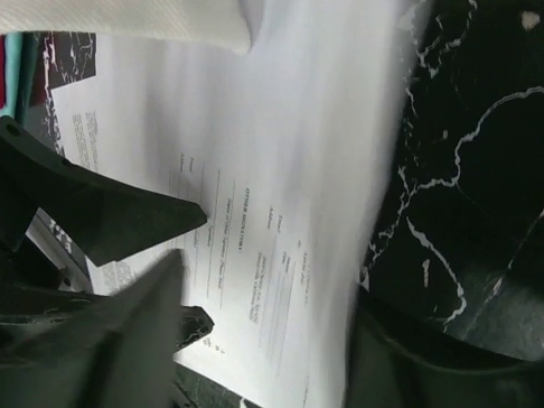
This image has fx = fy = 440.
Input: Looking at this photo, what's the depth of the spot at pixel (x=185, y=175)? Roughly is fine.
Output: I'd estimate 0.26 metres.
Input: Looking at this photo, what's the depth of the spot at pixel (x=52, y=164)? Roughly is fine.
Output: Approximately 0.23 metres.
Input: Estimate the camera's range to the spot at pixel (x=357, y=268). Roughly is fine.
Output: The depth is 0.19 metres.
Input: For this photo, is the spot at pixel (x=467, y=146) or the spot at pixel (x=152, y=170) closer to the camera?
Output: I'd say the spot at pixel (x=467, y=146).
Input: please estimate depth for the spot at pixel (x=198, y=334)
Roughly is fine.
Output: About 0.19 metres from the camera.
Input: I'd like the distance from the camera to the spot at pixel (x=157, y=3). Roughly is fine.
Output: Estimated at 0.16 metres.
Input: Calculate the distance from the spot at pixel (x=185, y=175) to the spot at pixel (x=152, y=170). Roughly is fine.
Output: approx 0.04 metres
Input: Find the real distance, not the image one, between the spot at pixel (x=157, y=3) and the spot at pixel (x=52, y=164). Roughly is fine.
Output: 0.11 metres or so.
